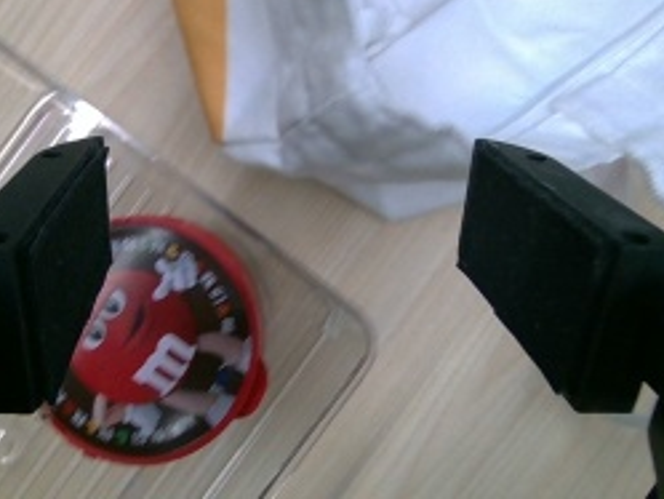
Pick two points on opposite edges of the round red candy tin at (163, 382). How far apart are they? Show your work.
Actual size ≈ 6.2 cm
Opposite edges: (137, 464), (211, 233)
Apparent size = sqrt((211 - 137)^2 + (464 - 233)^2) = 243 px
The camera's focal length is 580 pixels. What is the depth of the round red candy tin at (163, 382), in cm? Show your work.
Depth = focal length * actual size / apparent size = 580 * 6.2 / 243 = 14.8 cm
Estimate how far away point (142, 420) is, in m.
0.148
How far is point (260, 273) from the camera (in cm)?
22.9
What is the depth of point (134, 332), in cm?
14.9
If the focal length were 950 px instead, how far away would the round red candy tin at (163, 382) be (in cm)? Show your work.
Depth = focal length * actual size / apparent size = 950 * 6.2 / 243 = 24.2 cm
